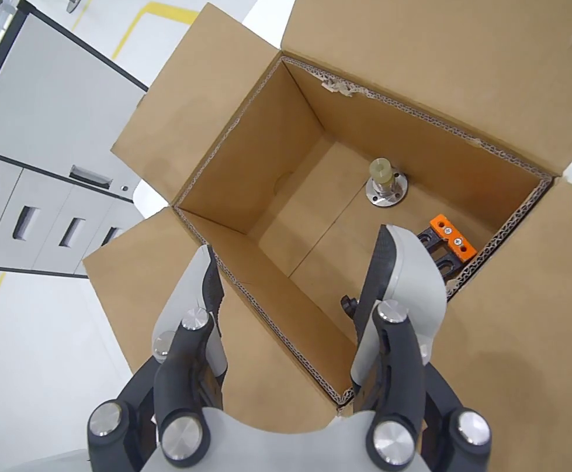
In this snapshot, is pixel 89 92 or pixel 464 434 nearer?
pixel 464 434

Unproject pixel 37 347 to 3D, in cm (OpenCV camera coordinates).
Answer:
(-150.9, 68.2, 166.1)

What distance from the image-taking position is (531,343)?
166mm

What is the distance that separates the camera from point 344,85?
284mm

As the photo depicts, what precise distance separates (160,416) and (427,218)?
14.61 inches

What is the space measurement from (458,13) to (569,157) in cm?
13.8

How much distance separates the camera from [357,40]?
0.863 ft

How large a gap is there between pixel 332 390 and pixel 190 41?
42.4 cm

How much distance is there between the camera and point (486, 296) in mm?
186

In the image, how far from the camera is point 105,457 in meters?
0.06

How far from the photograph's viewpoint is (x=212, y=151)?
357mm

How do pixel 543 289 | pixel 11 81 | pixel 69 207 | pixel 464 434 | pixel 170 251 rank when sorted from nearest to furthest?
pixel 464 434
pixel 543 289
pixel 170 251
pixel 11 81
pixel 69 207

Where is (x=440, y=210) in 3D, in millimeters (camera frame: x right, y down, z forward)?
(198, -28, 357)

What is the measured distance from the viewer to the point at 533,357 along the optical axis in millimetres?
164

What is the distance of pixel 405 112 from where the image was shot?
0.25 m

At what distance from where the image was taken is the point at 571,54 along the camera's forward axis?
16.2 cm

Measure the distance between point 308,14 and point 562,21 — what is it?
0.767 feet

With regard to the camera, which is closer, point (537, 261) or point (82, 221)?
point (537, 261)

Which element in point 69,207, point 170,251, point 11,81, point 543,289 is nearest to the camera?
point 543,289

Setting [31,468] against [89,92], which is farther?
[89,92]

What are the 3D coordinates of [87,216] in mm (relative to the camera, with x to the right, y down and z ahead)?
(-635, -54, 889)

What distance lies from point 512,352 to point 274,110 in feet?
1.15

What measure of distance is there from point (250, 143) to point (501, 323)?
330 mm
